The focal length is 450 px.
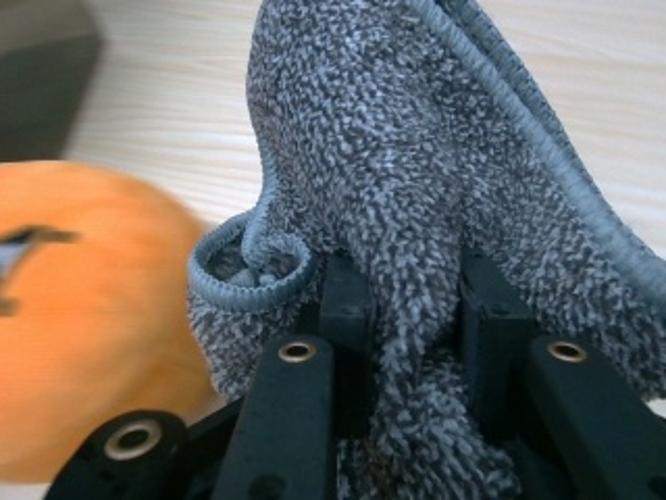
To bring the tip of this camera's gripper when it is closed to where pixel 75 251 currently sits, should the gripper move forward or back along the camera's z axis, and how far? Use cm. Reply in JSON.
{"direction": "forward", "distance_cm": 4.9}

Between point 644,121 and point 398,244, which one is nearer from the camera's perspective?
point 398,244

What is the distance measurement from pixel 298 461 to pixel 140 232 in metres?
0.137

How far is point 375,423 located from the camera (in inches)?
3.04

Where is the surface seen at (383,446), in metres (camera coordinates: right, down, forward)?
(0.009, 0.033, 0.076)

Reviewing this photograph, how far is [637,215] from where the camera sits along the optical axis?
0.697ft

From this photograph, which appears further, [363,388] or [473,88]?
[473,88]

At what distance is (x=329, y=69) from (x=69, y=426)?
134mm

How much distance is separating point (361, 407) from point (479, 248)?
45 mm

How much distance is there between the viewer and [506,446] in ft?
0.244

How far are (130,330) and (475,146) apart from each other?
0.402 ft

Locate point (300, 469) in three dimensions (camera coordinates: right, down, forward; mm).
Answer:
(-3, 24, 49)

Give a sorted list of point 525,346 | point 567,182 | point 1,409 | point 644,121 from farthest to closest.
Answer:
point 644,121 > point 1,409 > point 567,182 > point 525,346

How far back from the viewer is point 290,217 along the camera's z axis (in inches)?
3.97

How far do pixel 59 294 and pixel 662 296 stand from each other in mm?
168

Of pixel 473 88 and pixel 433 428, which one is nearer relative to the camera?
pixel 433 428

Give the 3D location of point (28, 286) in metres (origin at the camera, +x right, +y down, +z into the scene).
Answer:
(-0.099, 0.012, 0.154)

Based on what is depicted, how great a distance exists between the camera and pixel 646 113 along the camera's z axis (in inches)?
9.64

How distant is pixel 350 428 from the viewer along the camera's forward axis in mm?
76

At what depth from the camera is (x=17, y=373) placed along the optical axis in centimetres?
14.3

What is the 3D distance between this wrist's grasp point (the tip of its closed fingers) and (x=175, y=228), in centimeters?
10.1

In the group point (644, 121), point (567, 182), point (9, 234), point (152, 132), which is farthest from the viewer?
point (152, 132)

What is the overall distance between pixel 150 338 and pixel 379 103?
114 millimetres

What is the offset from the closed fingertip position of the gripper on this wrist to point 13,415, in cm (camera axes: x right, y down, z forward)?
(-11.3, 4.3, 3.1)

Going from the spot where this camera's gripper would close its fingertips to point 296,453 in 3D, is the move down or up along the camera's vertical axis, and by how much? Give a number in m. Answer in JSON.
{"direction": "down", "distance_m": 0.016}

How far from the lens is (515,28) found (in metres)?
0.311

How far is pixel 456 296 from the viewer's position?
0.082m
